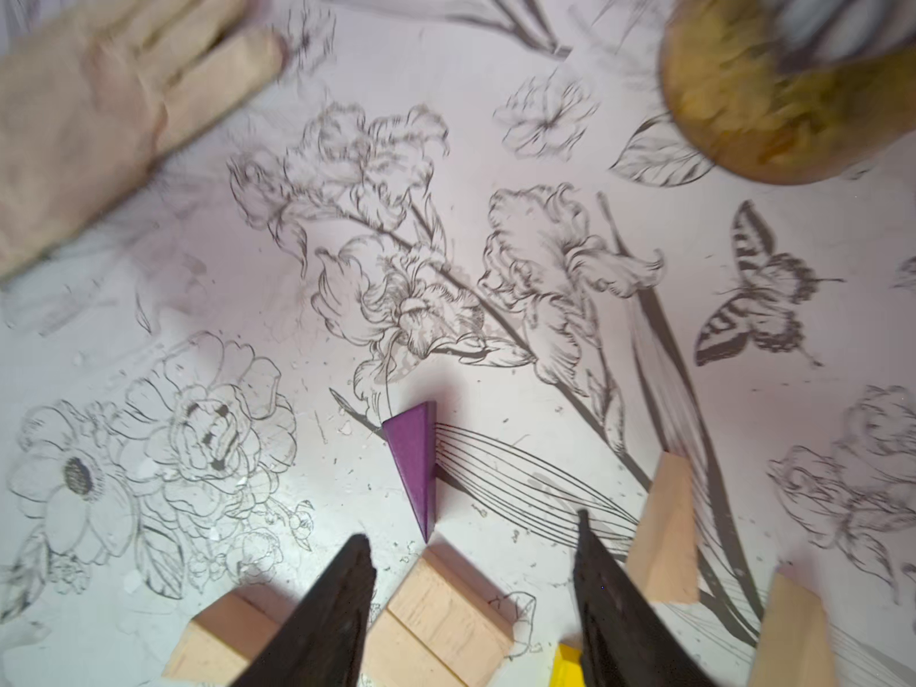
Moving straight along its axis, the tool tip reaches the level of the back wedges seen at (x=667, y=529) after 2.5 in.
In the left-right direction, the back wedges seen at (x=667, y=529) is displaced from the claw by 3.5 in to the right.
